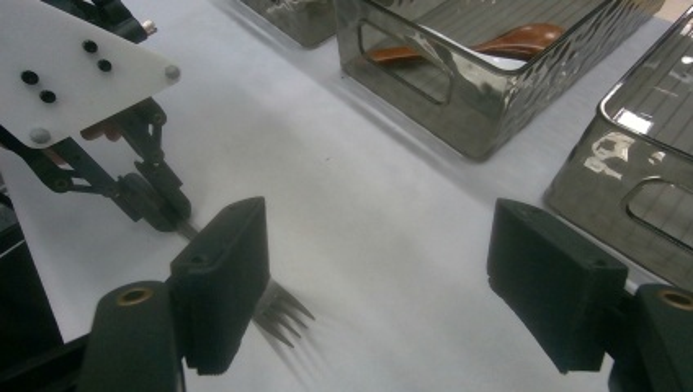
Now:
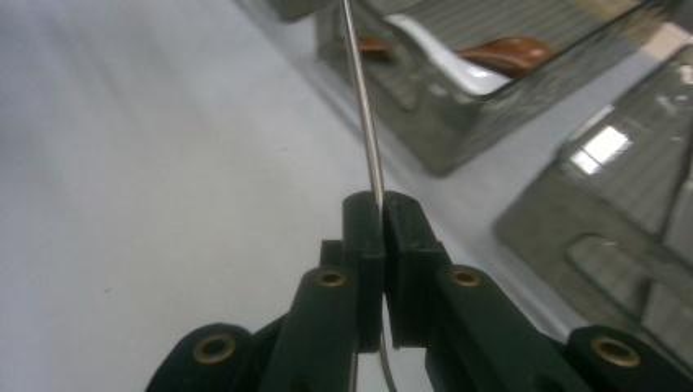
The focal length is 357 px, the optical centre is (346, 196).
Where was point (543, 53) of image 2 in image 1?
[556, 34]
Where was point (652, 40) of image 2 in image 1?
[663, 6]
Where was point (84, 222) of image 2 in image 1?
[155, 250]
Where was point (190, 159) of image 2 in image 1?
[242, 180]
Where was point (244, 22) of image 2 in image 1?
[270, 55]
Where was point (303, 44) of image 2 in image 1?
[327, 65]
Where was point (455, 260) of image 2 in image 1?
hidden
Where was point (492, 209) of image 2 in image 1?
[539, 185]
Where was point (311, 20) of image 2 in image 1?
[334, 41]
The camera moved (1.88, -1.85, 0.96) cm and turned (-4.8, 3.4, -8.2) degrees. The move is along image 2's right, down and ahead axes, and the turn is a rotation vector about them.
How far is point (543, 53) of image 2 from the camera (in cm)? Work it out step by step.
Same point in image 1: (556, 34)
Lens distortion: small
Corrected for the turn = (556, 34) rotated by (4.8, -3.4, 8.2) degrees = (559, 34)
Parallax in y = 34 - 53 = -19 px
Pixels from centre = 34 - 196 = -162 px
Depth = (focal length · move down - pixels from centre · move ahead) / parallax = (357 · (-1.85) - (-162) · 0.96) / (-19) = (-660.45 - (-155.52)) / (-19) = -504.93 / (-19) = 26.6 cm
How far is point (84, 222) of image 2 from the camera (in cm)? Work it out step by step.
Same point in image 1: (155, 250)
Lens distortion: small
Corrected for the turn = (155, 250) rotated by (4.8, -3.4, 8.2) degrees = (124, 191)
Parallax in x = 124 - 84 = 40 px
Pixels from centre = 124 - 346 = -222 px
Depth = (focal length · move right - pixels from centre · move ahead) / parallax = (357 · 1.88 - (-222) · 0.96) / 40 = (671.16 - (-213.12)) / 40 = 884.28 / 40 = 22.1 cm
